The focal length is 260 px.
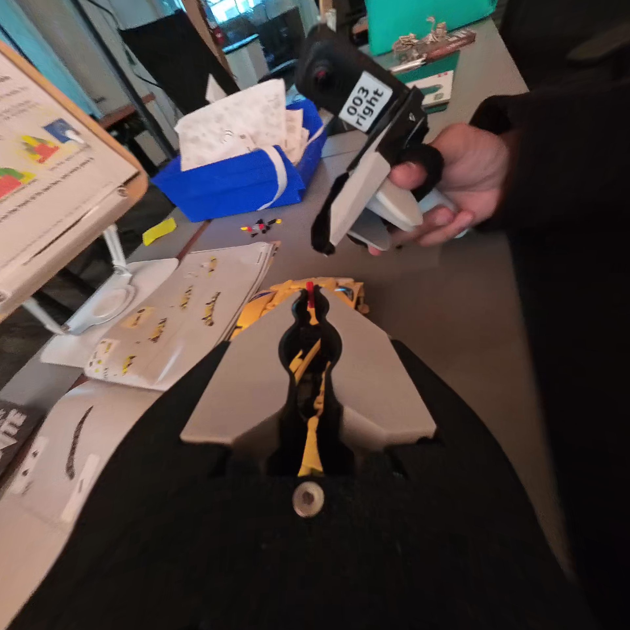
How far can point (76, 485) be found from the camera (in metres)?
0.249

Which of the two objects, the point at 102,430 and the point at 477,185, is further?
the point at 102,430

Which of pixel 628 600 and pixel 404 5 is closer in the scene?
pixel 628 600

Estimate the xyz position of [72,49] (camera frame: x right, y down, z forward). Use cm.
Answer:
(-289.9, -317.7, 316.4)

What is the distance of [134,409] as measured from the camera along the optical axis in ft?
0.895

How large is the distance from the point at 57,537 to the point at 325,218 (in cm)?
34.7

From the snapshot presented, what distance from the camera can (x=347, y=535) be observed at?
4.5 cm

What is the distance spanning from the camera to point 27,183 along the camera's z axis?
0.308 metres

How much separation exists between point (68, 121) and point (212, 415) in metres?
0.498

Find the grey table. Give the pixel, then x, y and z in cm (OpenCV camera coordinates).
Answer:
(443, 324), at (11.9, 0.8, 24.5)

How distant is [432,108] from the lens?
1.811 feet

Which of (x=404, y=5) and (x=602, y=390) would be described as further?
(x=404, y=5)

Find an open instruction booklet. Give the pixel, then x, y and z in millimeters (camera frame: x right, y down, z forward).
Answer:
(190, 314), at (-171, -2, 366)

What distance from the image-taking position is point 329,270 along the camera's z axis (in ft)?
1.120

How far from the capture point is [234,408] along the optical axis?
0.071 m

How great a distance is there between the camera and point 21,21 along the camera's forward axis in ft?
9.220

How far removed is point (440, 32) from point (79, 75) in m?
4.550

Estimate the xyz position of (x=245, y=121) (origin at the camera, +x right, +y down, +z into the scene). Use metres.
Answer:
(-0.134, -0.371, 0.508)

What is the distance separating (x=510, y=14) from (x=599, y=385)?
4.236ft
